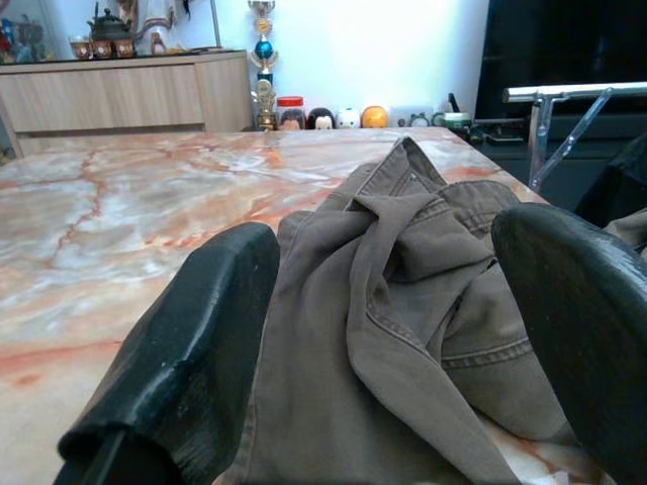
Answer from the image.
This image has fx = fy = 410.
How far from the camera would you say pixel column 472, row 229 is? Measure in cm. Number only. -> 23.1
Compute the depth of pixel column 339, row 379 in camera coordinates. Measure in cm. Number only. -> 19.2
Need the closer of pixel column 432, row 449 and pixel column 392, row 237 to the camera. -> pixel column 432, row 449
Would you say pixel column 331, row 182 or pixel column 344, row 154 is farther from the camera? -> pixel column 344, row 154
